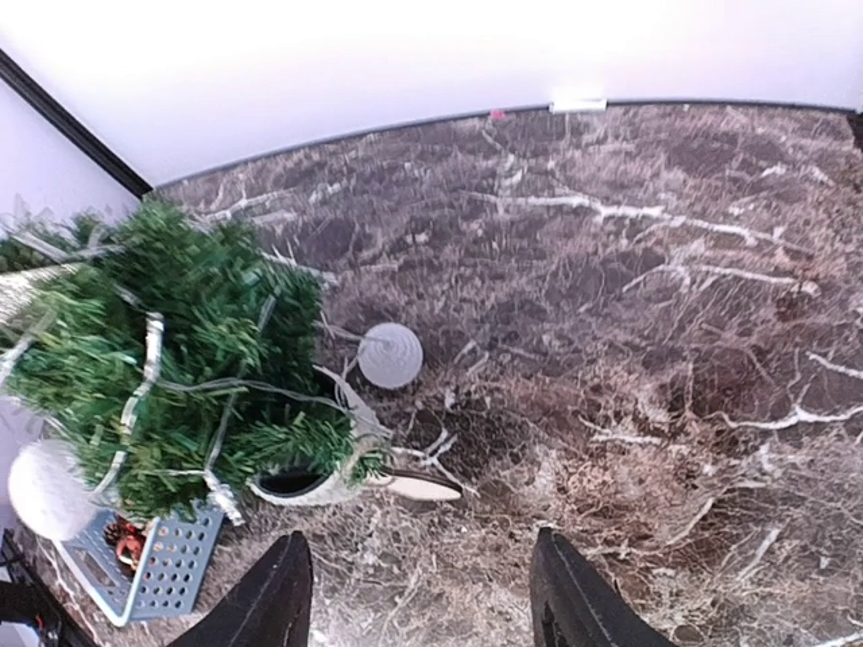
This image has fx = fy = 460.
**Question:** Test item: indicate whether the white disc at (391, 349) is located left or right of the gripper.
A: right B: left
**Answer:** B

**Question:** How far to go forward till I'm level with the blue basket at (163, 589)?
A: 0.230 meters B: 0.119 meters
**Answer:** B

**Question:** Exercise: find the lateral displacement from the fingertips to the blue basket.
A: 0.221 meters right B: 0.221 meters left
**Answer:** B

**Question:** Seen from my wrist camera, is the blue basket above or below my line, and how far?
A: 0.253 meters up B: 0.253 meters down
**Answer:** B

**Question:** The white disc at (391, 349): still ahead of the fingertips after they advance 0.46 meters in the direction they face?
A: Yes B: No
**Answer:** B

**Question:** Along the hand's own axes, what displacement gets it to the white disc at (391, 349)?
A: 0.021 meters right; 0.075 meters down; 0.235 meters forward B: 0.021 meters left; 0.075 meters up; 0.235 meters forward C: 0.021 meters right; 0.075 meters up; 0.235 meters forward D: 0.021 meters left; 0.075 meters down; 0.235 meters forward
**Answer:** D

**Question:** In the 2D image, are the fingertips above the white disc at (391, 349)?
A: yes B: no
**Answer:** B

